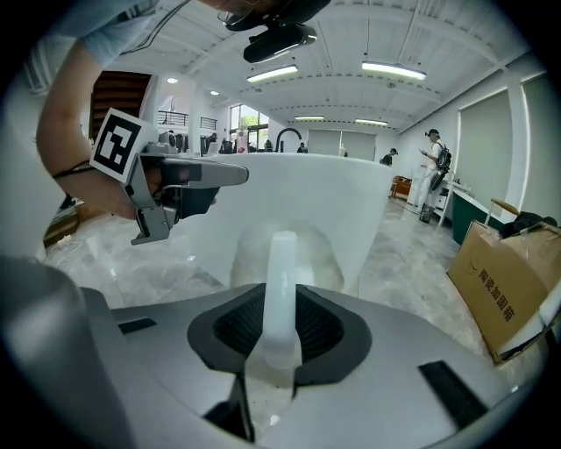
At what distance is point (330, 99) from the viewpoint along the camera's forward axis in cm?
331.1

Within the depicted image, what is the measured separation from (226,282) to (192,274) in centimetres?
23.7

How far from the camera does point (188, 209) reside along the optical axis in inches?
6.78

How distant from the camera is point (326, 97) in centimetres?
325.2

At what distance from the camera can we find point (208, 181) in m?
0.147

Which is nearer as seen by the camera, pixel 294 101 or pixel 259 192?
pixel 259 192

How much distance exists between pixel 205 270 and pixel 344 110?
5998 millimetres

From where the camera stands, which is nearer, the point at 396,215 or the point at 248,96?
the point at 396,215

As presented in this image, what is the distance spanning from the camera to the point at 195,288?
556 mm

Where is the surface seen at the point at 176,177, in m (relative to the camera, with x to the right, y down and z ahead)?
(-0.118, -0.046, 0.124)

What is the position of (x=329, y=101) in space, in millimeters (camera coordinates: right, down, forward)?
(1598, -3920, 3444)

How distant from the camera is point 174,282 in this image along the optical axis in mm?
556

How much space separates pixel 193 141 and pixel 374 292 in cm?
429.9

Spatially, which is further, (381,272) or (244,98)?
(244,98)

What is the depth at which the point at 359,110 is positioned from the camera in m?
3.569

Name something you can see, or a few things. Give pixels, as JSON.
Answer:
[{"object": "handle", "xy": [282, 281]}]

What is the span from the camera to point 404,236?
1133 millimetres

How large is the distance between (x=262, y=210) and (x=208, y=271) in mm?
583
